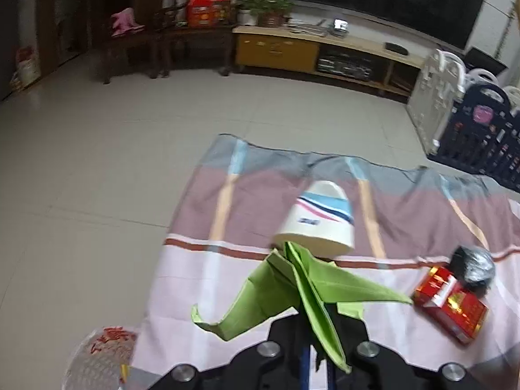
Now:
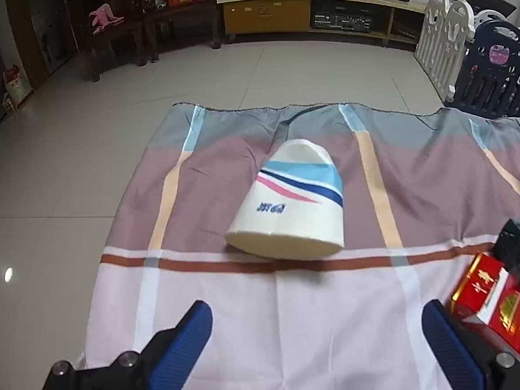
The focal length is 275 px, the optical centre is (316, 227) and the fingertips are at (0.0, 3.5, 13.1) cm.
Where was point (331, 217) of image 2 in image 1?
[348, 231]
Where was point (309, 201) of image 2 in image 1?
[333, 220]
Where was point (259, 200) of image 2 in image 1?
[299, 215]
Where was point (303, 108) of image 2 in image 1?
[322, 156]
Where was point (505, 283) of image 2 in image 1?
[454, 285]
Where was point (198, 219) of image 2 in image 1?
[247, 224]
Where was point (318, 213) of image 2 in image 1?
[340, 228]
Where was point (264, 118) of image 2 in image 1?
[293, 159]
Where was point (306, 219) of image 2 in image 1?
[333, 231]
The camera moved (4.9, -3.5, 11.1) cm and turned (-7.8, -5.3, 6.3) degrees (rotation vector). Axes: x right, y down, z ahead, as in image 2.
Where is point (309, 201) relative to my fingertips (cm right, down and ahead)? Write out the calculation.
In image 1: (333, 220)
Lens distortion: small
Corrected for the turn = (333, 220) rotated by (7.8, 5.3, -6.3) degrees = (356, 179)
Parallax in x = 356 − 309 = 47 px
Pixels from centre = 356 − 316 = 40 px
Depth = (focal length × move right − pixels from centre × move ahead) / parallax = (275 × 4.9 − 40 × 11.1) / 47 = (1347.5 − 444) / 47 = 903.5 / 47 = 19.2 cm
Right of the camera = (x − centre x) × depth / focal length = (309 − 316) × 19.2 / 275 = -0.5 cm
Down from the camera = (y − centre y) × depth / focal length = (201 − 227) × 19.2 / 275 = -1.8 cm
Offset = (right, down, depth) − fingertips = (-0.5, -1.8, 19.2) − (0.0, 3.5, 13.1) = (-0.5, -5.3, 6.1) cm
Would the fingertips close on that exact spot? no
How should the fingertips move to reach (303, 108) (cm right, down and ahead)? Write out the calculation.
In image 1: (322, 156)
Lens distortion: small
Corrected for the turn = (322, 156) rotated by (7.8, 5.3, -6.3) degrees = (338, 112)
Parallax in x = 338 − 303 = 35 px
Pixels from centre = 338 − 316 = 22 px
Depth = (focal length × move right − pixels from centre × move ahead) / parallax = (275 × 4.9 − 22 × 11.1) / 35 = (1347.5 − 244.2) / 35 = 1103.3 / 35 = 31.5 cm
Right of the camera ≈ -1.5 cm
Down from the camera ≈ -14.6 cm
Offset = (right, down, depth) − fingertips = (-1.5, -14.6, 31.5) − (0.0, 3.5, 13.1) = (-1.5, -18.1, 18.4) cm
Would the fingertips close on that exact spot? no
